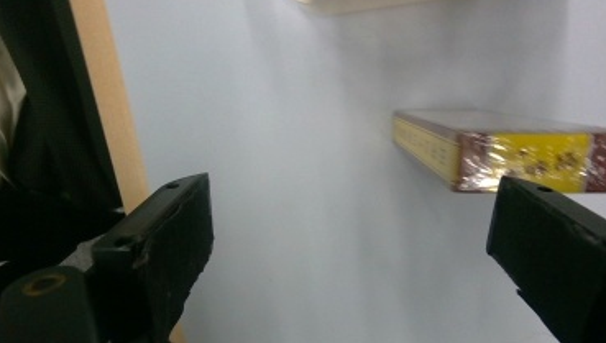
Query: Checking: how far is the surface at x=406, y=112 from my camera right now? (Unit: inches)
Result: 9.0 in.
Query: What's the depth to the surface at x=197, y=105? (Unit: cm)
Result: 25.1 cm.
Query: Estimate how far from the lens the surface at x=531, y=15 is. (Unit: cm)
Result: 22.7 cm.
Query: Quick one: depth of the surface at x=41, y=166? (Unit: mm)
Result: 327 mm.
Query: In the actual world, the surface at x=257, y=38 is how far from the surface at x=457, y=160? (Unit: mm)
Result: 164 mm.
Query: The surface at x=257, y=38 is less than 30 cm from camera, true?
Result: Yes.
